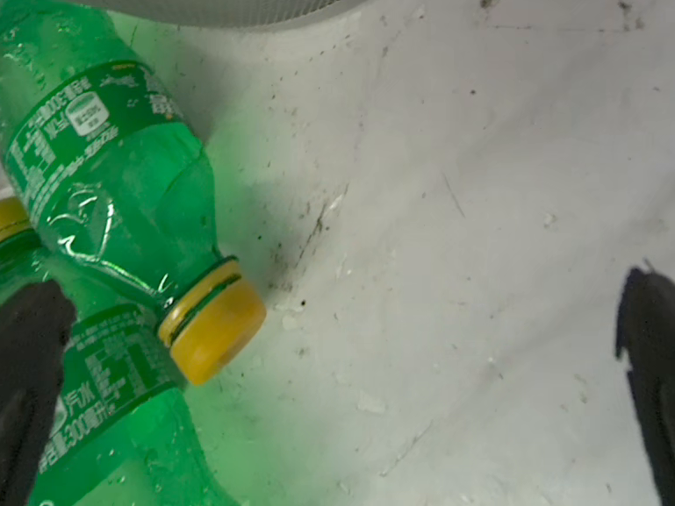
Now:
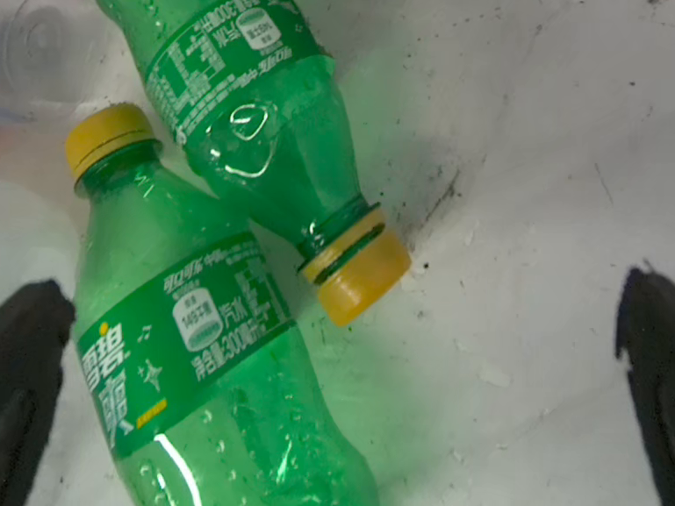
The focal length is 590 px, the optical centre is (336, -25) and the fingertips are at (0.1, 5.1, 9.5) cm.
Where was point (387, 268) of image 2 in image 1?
[233, 321]
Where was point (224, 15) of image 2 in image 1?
[54, 106]
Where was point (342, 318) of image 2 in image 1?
[199, 375]
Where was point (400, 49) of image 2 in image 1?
[266, 92]
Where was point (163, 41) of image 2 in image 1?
[7, 141]
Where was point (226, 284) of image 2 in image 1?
[78, 369]
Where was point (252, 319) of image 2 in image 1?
[100, 401]
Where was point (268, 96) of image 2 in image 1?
[97, 179]
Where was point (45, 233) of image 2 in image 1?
out of view
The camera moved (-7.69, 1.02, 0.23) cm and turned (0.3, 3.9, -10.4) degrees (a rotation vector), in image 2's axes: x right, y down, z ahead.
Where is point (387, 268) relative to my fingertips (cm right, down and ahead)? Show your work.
Match in image 1: (233, 321)
Lens distortion: small
With the camera's turn undone = (233, 321) rotated by (-0.3, -3.9, 10.4) degrees = (128, 303)
Parallax in x = 128 - 387 = -259 px
Pixels from centre = 128 - 336 = -208 px
Depth = (focal length × move right - pixels from centre × move ahead) / parallax = (590 × (-7.69) - (-208) × 0.23) / (-259) = (-4537.1 - (-47.84)) / (-259) = -4489.26 / (-259) = 17.3 cm
Right of the camera ≈ 1.5 cm
Down from the camera ≈ 8.0 cm
From the fingertips = (right, down, depth) - fingertips = (1.5, 8.0, 17.3) - (0.1, 5.1, 9.5) = (1.4, 2.9, 7.8) cm
If I closed now, would that point be between the fingertips? no
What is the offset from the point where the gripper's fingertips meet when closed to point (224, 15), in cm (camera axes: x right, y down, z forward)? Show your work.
Match in image 1: (54, 106)
Lens distortion: small
With the camera's turn undone = (54, 106) rotated by (-0.3, -3.9, 10.4) degrees = (-18, 55)
Parallax in x = -18 - 224 = -242 px
Pixels from centre = -18 - 336 = -354 px
Depth = (focal length × move right - pixels from centre × move ahead) / parallax = (590 × (-7.69) - (-354) × 0.23) / (-242) = (-4537.1 - (-81.42)) / (-242) = -4455.68 / (-242) = 18.4 cm
Right of the camera = (x - centre x) × depth / focal length = (224 - 336) × 18.4 / 590 = -3.5 cm
Down from the camera = (y - centre y) × depth / focal length = (15 - (-25)) × 18.4 / 590 = 1.2 cm
From the fingertips = (right, down, depth) - fingertips = (-3.5, 1.2, 18.4) - (0.1, 5.1, 9.5) = (-3.6, -3.9, 8.9) cm
If I closed now, would that point be between the fingertips? no
